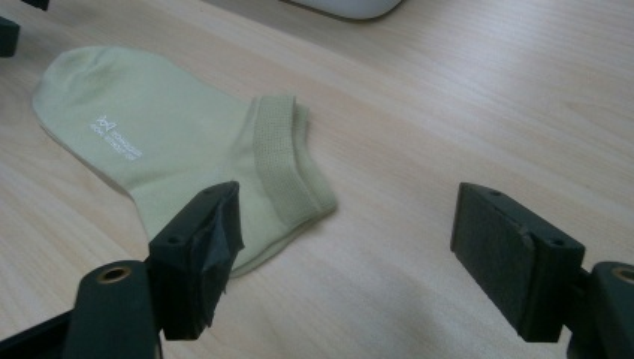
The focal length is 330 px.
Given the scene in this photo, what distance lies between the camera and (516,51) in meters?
0.21

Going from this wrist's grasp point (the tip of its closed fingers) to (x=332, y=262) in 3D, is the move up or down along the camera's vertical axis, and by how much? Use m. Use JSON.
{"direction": "down", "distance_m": 0.029}

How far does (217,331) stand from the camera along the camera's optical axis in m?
0.13

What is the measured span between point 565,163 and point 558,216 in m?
0.03

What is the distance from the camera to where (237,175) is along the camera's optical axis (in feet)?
0.56

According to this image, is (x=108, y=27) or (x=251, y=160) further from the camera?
(x=108, y=27)

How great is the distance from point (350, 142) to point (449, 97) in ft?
0.21

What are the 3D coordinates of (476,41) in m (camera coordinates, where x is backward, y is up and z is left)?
(-0.214, 0.092, -0.106)

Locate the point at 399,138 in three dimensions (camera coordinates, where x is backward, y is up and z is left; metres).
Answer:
(-0.175, 0.022, -0.045)

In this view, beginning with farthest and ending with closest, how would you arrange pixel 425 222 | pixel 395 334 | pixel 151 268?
1. pixel 425 222
2. pixel 395 334
3. pixel 151 268

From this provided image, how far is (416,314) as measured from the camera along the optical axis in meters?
0.13

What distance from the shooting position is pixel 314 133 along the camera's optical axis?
181 mm

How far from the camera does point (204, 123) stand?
0.19 m

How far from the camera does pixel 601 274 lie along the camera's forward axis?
6.1cm

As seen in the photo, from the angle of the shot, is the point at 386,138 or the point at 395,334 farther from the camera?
the point at 386,138

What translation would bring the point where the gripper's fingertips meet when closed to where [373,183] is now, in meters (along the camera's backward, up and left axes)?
(-0.049, 0.005, -0.019)

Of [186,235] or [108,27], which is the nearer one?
[186,235]

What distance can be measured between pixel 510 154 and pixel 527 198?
0.03 metres

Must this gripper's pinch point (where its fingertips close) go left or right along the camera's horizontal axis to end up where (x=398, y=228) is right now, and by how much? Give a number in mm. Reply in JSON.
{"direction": "right", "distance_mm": 28}

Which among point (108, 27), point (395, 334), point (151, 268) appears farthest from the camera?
point (108, 27)

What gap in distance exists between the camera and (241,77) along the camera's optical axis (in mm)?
213

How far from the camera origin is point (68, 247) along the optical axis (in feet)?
0.51

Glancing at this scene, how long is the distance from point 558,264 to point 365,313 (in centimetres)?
7.9

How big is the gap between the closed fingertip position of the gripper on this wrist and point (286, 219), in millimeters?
48

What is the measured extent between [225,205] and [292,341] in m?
0.07

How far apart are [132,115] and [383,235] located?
0.17 meters

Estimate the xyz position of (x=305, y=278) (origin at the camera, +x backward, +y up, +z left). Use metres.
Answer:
(-0.138, -0.042, 0.005)
